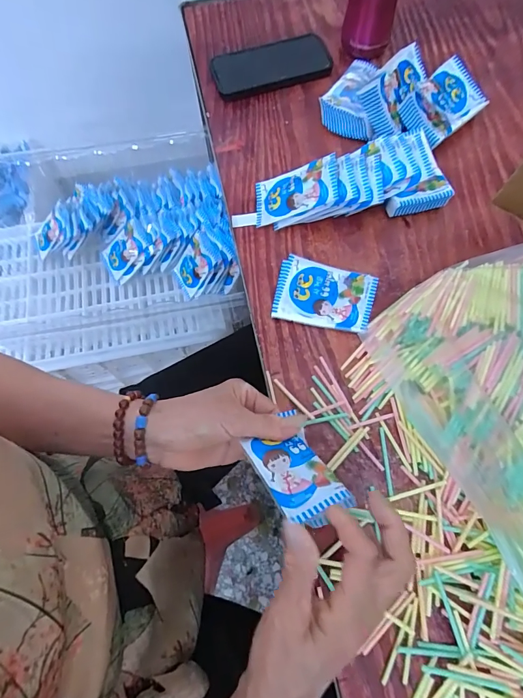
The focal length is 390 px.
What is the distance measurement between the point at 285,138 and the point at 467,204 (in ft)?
0.81

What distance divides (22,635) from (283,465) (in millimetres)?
175

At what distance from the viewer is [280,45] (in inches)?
22.97

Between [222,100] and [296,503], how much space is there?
554mm

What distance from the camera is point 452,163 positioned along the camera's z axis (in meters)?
0.50

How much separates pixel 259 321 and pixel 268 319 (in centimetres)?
1.1

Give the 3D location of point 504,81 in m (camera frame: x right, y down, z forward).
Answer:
(0.351, -0.386, 0.569)

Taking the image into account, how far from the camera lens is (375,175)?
452 mm

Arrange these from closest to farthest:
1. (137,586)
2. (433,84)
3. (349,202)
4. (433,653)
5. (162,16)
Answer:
1. (433,653)
2. (137,586)
3. (349,202)
4. (433,84)
5. (162,16)

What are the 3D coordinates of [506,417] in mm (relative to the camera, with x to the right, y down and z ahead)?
(217, 60, 349)

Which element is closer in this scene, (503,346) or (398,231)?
(503,346)

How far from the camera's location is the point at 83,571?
0.908 ft

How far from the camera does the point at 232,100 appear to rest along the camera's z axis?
1.836ft

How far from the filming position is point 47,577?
214 millimetres

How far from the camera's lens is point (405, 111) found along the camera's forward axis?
49.8 centimetres

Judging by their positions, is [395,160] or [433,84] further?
[433,84]

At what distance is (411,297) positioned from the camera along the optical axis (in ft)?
1.33

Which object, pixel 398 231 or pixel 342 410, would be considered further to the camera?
pixel 398 231

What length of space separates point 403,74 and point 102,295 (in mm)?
583

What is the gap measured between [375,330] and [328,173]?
7.45 inches

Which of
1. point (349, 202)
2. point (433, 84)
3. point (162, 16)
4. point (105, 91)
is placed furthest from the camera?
point (105, 91)

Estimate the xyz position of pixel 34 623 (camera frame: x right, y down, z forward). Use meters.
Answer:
(-0.116, 0.140, 0.201)

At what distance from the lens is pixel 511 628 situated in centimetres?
32.1
